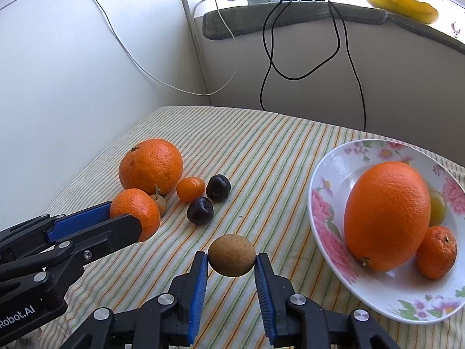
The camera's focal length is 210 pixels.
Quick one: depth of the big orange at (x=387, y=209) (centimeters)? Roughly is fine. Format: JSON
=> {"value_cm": 9}
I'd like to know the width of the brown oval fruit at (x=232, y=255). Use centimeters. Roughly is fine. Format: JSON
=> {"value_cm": 3}
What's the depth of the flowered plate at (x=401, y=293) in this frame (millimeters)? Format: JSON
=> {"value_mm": 97}
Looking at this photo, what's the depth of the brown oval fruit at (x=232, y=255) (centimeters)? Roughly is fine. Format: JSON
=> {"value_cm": 11}
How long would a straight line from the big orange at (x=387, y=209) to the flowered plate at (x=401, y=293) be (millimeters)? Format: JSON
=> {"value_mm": 61}
